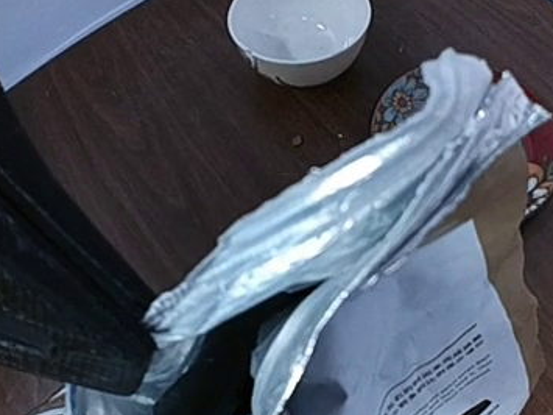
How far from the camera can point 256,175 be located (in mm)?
427

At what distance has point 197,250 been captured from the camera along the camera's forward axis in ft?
1.329

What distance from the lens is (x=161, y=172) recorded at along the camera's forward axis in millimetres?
440

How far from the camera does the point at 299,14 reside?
457 millimetres

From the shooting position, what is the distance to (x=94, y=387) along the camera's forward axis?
3.36 inches

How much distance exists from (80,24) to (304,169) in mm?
336

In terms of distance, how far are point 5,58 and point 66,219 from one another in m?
0.553

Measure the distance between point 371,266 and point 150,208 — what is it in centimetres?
37.4

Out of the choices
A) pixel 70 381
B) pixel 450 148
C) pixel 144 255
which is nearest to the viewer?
pixel 450 148

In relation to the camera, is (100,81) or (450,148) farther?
(100,81)

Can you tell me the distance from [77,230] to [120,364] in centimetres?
2.2

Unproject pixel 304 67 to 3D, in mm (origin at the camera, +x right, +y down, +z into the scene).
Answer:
(20, -107, 397)

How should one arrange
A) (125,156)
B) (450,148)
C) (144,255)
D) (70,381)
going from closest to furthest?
(450,148)
(70,381)
(144,255)
(125,156)

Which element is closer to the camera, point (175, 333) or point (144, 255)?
point (175, 333)

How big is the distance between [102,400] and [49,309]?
0.026 meters

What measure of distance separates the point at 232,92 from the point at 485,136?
16.42 inches

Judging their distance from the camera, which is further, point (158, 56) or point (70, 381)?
point (158, 56)

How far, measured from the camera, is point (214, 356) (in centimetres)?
9.3

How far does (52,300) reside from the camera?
0.240 ft

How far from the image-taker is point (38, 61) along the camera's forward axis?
557mm

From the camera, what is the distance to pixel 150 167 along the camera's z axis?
444 millimetres

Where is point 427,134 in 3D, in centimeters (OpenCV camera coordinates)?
(1.9, -0.9, 6.4)

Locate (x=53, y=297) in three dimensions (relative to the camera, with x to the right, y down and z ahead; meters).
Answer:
(-0.033, 0.013, 0.073)
